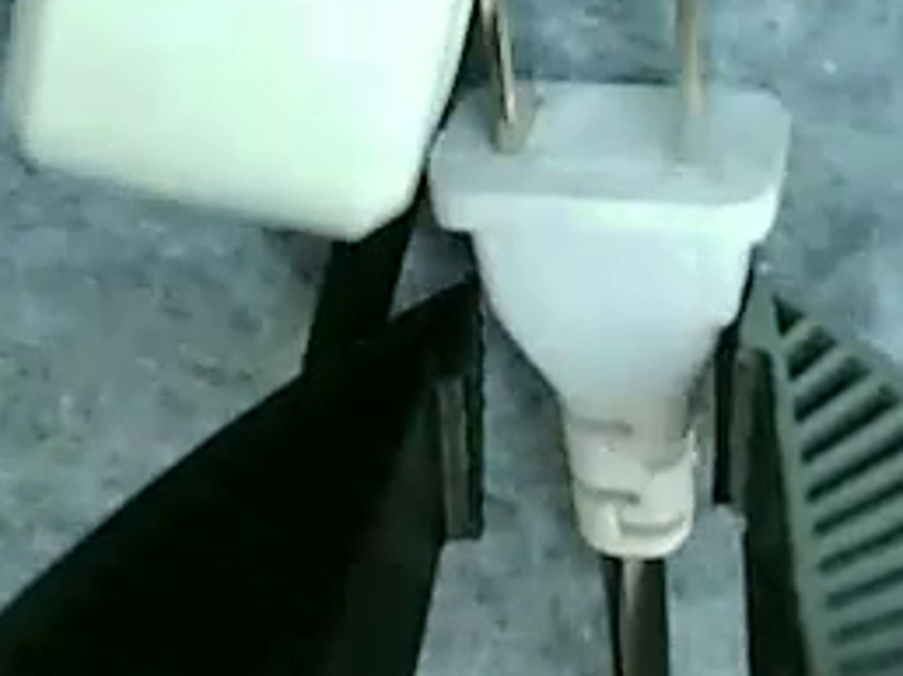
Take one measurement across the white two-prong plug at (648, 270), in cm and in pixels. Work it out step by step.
Real span ≈ 2.2 cm
Edges: (508, 335), (775, 212)
Span in pixels = √((775 - 508)² + (335 - 212)²) = 294 px
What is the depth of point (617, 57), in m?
0.113
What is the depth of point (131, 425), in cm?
13.6
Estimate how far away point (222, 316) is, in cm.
12.9
